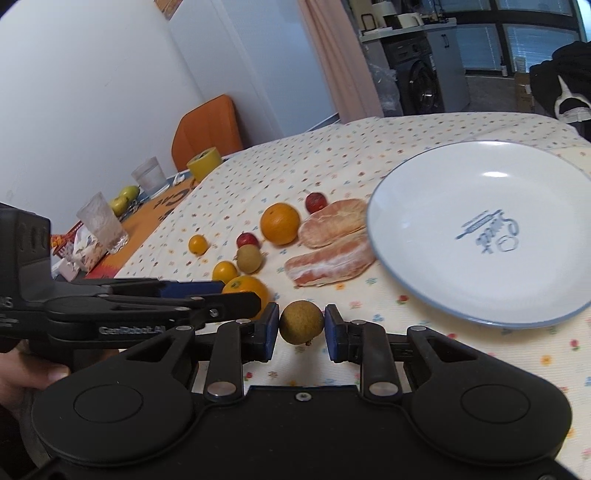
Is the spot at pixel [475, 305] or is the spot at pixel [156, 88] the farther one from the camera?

spot at pixel [156, 88]

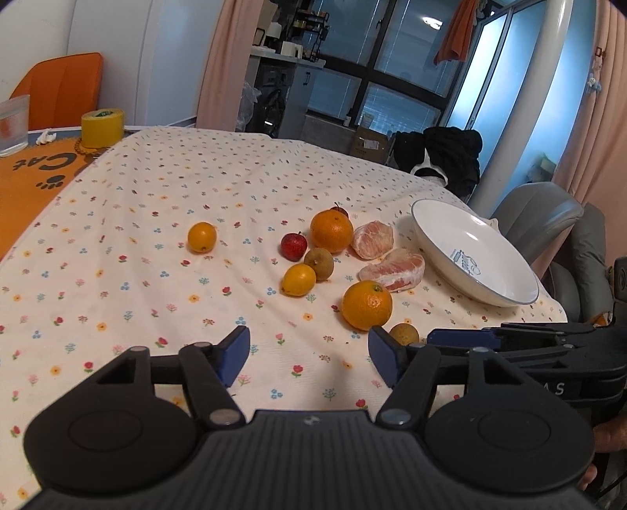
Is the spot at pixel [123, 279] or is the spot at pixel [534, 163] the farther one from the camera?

spot at pixel [534, 163]

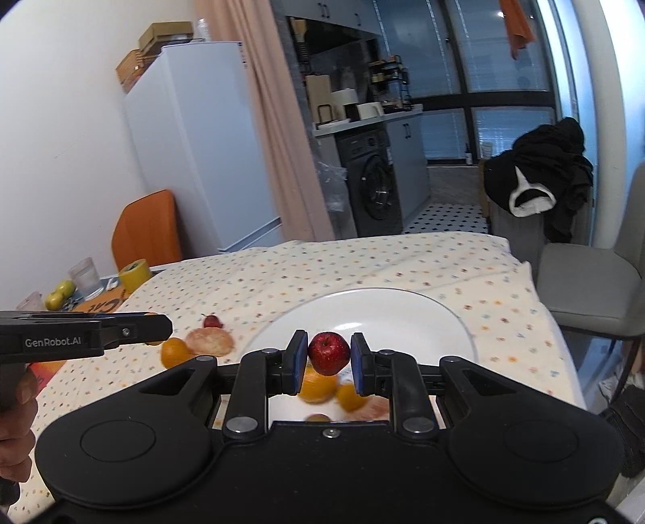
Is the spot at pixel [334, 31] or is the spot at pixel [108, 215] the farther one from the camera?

spot at pixel [334, 31]

